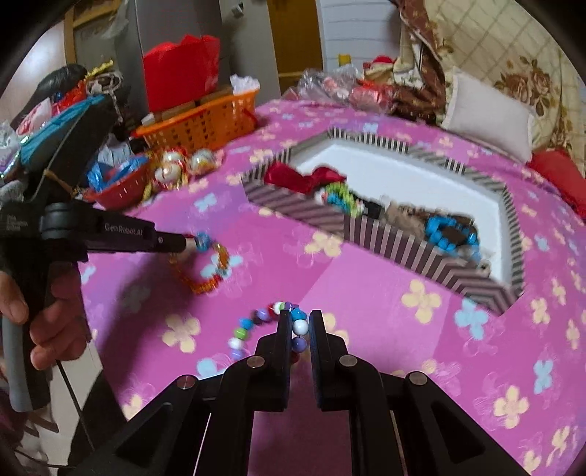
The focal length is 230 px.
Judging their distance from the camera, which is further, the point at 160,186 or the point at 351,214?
the point at 160,186

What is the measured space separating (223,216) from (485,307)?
0.308 m

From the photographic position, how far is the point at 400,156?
1.044 feet

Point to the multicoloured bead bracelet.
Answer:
(262, 319)

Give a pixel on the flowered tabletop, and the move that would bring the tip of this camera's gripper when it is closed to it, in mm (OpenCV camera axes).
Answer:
[366,311], offset (55, 4, 39)

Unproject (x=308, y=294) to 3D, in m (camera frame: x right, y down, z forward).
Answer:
(0.011, 0.028, 0.186)

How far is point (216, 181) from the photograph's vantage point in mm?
345

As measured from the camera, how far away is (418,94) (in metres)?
0.592

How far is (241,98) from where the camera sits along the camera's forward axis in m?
0.422

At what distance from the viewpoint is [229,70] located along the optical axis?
0.961 meters

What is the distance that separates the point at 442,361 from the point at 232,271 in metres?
0.199

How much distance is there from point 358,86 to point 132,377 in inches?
42.23

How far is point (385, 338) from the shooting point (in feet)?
0.497

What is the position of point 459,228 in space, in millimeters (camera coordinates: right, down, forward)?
(154, -30, 169)

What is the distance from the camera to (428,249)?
157mm

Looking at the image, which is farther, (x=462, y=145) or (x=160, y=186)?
(x=462, y=145)

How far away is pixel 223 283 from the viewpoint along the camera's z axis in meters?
0.202

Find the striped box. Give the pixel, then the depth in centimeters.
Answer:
[403,252], 17.9 centimeters

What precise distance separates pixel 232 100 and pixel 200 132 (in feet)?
0.356

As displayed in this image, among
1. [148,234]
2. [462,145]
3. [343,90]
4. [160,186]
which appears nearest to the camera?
[148,234]
